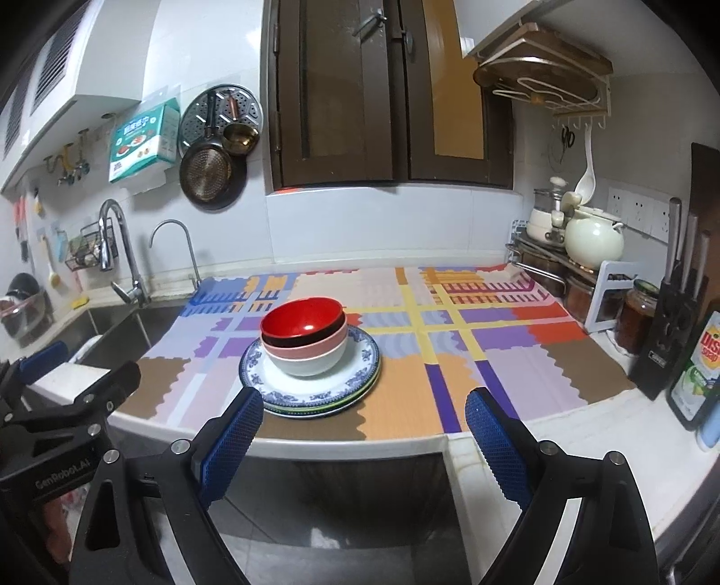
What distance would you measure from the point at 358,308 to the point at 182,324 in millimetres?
424

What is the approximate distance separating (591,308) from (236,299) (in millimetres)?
817

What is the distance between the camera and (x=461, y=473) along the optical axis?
0.249m

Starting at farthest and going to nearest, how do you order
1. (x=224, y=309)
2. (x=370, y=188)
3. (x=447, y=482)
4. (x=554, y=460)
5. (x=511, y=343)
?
(x=370, y=188) → (x=224, y=309) → (x=511, y=343) → (x=447, y=482) → (x=554, y=460)

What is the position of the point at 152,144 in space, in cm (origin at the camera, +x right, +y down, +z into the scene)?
(-55.2, -43.0, 46.7)

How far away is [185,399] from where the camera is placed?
1.141 ft

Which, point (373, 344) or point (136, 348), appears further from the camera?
point (136, 348)

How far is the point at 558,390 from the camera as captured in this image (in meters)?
0.334

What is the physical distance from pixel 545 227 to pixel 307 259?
653mm

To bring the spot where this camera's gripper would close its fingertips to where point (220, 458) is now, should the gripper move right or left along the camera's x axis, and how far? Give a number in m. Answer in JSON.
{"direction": "left", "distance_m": 0.047}

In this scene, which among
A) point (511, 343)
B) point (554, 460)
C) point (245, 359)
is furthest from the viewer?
point (511, 343)

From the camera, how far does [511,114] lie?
0.617 metres

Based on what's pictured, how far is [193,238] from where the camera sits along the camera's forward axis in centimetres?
71.4

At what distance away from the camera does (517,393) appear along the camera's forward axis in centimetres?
34.4

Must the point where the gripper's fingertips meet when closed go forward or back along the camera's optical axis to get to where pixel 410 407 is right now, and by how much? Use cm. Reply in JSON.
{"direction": "forward", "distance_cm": 21.5}

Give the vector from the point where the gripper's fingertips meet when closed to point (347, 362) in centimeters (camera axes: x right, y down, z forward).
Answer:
(-2.6, 4.1, 27.7)

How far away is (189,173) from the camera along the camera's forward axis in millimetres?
585

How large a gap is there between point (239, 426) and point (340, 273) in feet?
2.227

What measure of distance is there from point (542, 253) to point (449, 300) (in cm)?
28.1

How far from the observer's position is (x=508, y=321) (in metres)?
0.515

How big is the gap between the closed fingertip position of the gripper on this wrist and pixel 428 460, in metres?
0.259

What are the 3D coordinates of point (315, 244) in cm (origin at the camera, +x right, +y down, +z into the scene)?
(-13.6, -18.2, 74.9)

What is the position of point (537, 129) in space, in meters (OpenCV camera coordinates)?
(0.511, -0.532, 0.573)

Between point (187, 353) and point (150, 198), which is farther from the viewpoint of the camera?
point (150, 198)

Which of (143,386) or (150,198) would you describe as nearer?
(143,386)

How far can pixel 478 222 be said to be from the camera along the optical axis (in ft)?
2.390

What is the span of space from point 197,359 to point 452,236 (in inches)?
27.75
